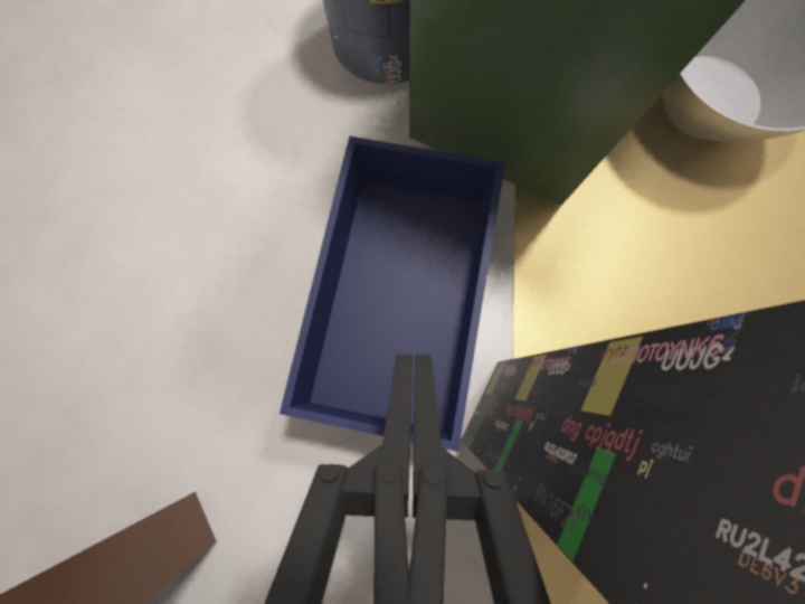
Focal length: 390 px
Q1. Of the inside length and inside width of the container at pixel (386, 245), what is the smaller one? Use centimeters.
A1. 7

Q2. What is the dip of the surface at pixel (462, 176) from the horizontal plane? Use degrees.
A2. 90

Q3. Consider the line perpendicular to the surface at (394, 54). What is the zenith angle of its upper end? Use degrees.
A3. 90

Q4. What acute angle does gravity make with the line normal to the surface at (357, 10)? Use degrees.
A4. 90

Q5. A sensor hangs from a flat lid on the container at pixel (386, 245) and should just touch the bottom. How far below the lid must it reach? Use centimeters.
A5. 4

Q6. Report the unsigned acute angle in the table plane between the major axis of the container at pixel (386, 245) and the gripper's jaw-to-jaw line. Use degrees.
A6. 80

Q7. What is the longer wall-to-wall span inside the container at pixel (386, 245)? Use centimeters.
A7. 13

